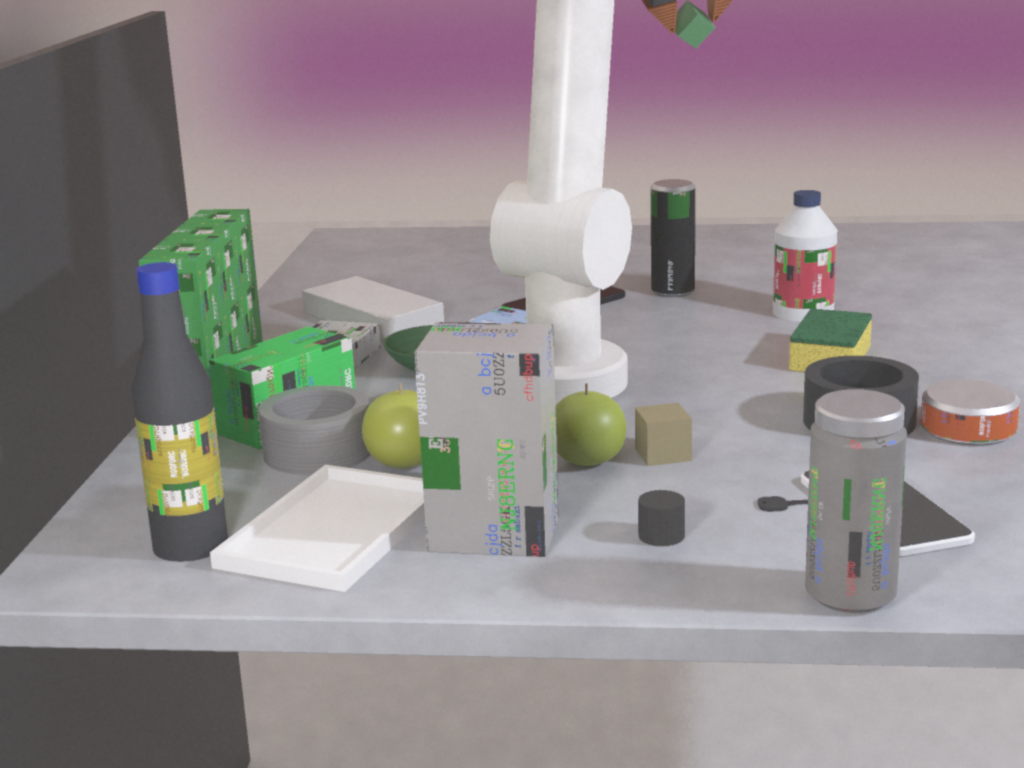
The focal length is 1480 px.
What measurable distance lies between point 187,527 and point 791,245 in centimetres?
79.4

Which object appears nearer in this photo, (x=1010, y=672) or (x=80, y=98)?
(x=80, y=98)

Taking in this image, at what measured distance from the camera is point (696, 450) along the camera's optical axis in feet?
4.38

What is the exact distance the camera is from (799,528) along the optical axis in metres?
1.18

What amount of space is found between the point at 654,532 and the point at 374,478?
0.861 ft

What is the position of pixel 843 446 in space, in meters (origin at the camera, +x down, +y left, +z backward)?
(0.042, -0.225, -1.004)

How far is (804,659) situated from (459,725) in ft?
5.34

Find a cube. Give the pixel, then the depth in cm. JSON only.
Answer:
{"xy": [692, 24], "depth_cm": 159.0}

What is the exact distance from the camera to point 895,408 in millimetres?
1013

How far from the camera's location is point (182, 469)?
1137 millimetres

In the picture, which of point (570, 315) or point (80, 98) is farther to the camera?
point (80, 98)

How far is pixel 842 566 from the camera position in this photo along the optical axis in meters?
1.03

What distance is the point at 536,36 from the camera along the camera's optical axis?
4.578ft

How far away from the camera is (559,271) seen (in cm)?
141.2

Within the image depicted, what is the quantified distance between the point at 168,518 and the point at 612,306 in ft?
2.42

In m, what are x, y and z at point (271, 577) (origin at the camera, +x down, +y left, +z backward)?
(0.148, 0.184, -1.131)

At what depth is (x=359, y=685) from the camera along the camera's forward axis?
8.936 feet

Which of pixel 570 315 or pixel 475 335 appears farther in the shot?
pixel 570 315
